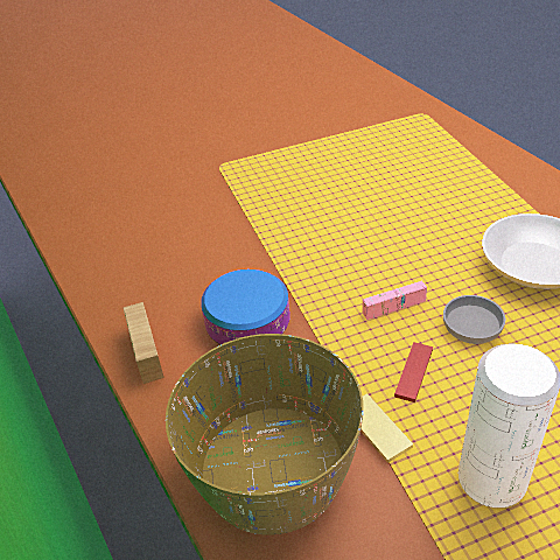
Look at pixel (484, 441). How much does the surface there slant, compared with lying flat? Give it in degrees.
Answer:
90 deg
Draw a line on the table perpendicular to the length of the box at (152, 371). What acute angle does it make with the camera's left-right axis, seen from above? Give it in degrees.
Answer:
15 deg
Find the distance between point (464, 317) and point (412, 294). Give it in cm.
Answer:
5.5 centimeters
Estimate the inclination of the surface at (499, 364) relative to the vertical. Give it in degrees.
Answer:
90 deg
